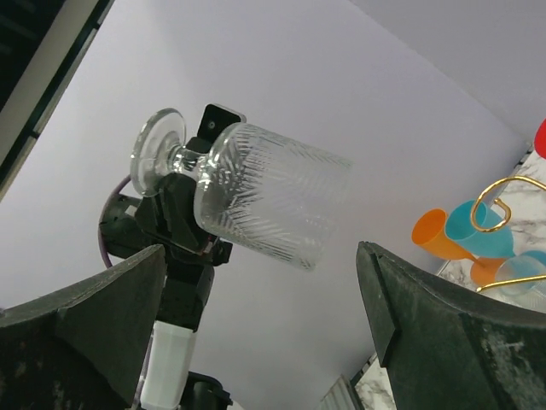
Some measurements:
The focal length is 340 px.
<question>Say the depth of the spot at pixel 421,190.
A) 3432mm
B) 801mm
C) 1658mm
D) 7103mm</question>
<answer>B)</answer>
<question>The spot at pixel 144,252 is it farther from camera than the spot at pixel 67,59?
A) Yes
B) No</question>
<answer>B)</answer>
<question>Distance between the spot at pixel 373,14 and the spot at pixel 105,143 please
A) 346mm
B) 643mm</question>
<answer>B)</answer>
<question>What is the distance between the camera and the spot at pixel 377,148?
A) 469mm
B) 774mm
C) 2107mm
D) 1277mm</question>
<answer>B)</answer>
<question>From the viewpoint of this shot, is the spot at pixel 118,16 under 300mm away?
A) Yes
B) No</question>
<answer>B)</answer>
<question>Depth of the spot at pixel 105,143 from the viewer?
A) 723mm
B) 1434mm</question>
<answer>A)</answer>
